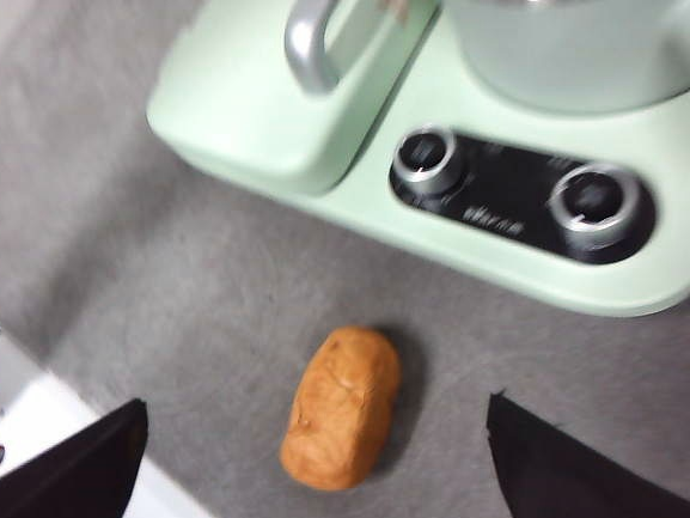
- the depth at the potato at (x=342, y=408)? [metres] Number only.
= 0.285
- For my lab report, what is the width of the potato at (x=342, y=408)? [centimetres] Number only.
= 5.6
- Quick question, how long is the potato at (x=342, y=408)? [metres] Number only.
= 0.092
